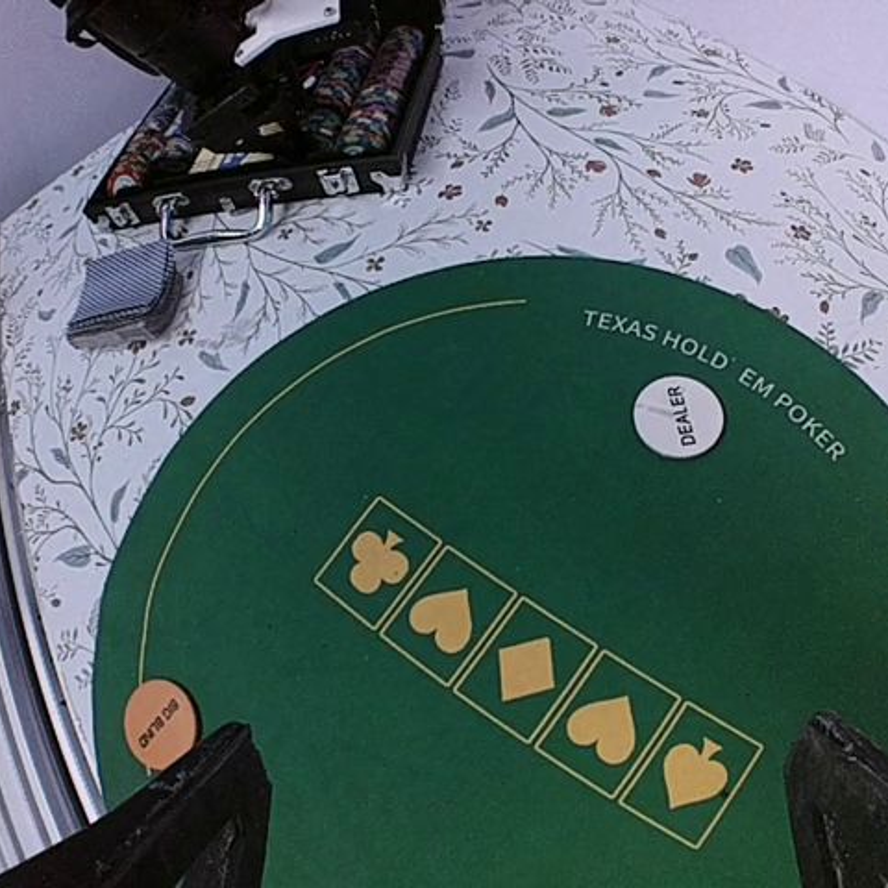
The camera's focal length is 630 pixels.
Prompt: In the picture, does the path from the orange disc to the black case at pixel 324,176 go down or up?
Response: up

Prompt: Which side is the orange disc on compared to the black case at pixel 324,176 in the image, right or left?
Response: left

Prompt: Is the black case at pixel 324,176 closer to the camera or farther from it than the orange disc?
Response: farther

